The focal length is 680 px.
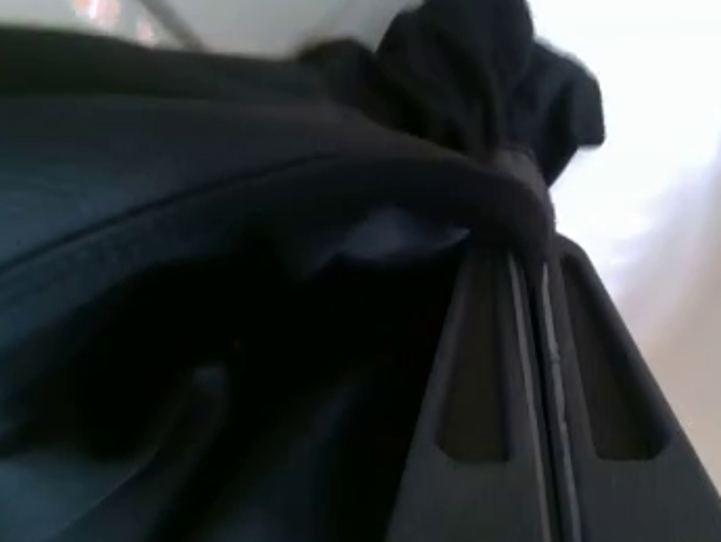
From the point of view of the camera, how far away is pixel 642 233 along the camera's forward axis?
454 mm

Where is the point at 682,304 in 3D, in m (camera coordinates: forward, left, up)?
(0.446, -0.225, -0.023)

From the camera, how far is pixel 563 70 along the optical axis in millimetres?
413

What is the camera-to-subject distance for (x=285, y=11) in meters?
0.432

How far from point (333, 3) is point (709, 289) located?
0.313 metres

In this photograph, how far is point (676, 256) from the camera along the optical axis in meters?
0.453

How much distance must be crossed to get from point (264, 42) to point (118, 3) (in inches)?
3.39

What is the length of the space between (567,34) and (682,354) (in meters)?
0.226

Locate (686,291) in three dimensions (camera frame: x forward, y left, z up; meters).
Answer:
(0.447, -0.229, -0.015)

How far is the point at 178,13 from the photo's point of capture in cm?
43.1

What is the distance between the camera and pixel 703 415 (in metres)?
0.376

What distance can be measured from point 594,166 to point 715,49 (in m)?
0.110

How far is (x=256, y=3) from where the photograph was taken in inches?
16.92

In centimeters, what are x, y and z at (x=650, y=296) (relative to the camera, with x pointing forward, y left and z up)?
(45.6, -20.6, -1.8)

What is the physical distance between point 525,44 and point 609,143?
0.095 metres

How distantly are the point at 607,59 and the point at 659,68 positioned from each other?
0.122 feet

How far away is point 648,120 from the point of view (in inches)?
17.45

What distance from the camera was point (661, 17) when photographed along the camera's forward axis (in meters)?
0.422
